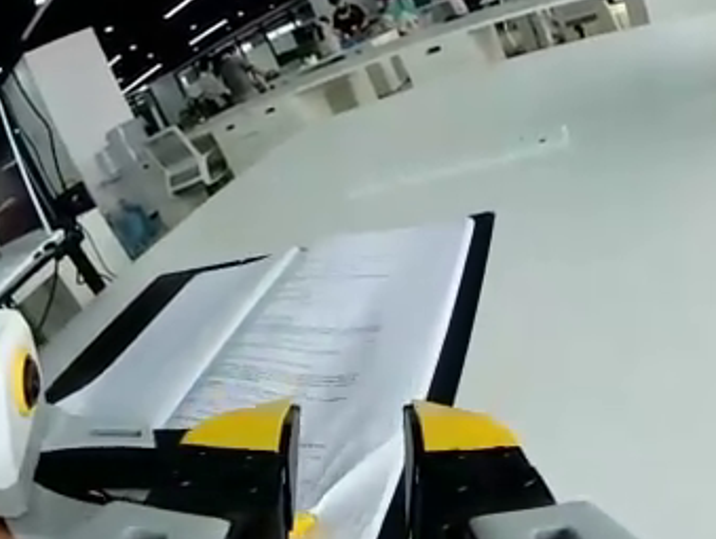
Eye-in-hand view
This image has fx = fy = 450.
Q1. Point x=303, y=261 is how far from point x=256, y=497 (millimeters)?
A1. ~357 mm

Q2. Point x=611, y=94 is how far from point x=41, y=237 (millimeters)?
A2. ~872 mm

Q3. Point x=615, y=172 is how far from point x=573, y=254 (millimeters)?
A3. ~121 mm

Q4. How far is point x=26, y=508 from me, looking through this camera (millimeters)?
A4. ~119 mm

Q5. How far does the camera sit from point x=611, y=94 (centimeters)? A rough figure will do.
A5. ~49 cm

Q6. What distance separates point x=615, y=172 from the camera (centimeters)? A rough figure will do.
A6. ~34 cm

